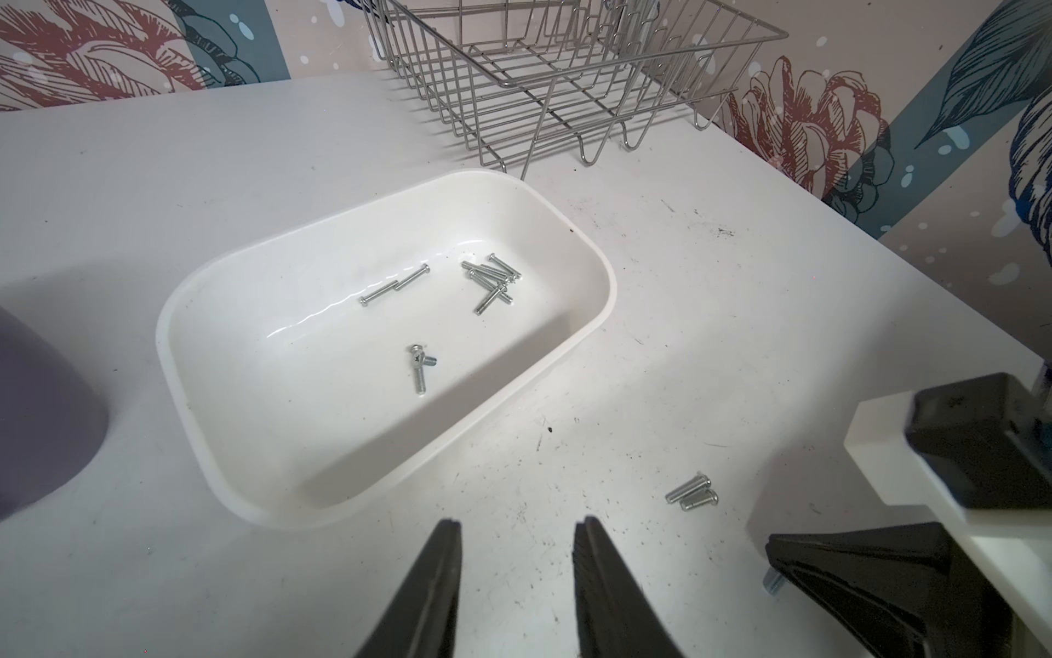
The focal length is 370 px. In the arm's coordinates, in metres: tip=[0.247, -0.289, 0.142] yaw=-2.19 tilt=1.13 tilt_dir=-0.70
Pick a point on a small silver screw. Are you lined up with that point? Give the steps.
Small silver screw: at (707, 497)
Where the gripper would land, going straight down: (480, 579)
Offset right in the image: about 0.148 m
Offset up in the image: about 0.044 m
Image right, in the arm's axes = (cos(yaw), sin(yaw)) = (cos(-2.19), sin(-2.19)) = (-0.580, -0.814)
Image up, in the arm's axes = (-sin(yaw), cos(yaw)) = (0.814, -0.580)
Move = offset right * image right + offset up * image up = 0.148 * (-0.580, -0.814) + 0.044 * (0.814, -0.580) = (-0.050, -0.146) m
Goal = tip + move = (0.247, -0.289) + (-0.050, -0.146) = (0.197, -0.435) m
Length of the move = sqrt((-0.050)^2 + (-0.146)^2) = 0.154 m
Lined up (within 0.02 m)? 0.154 >= 0.02, so no
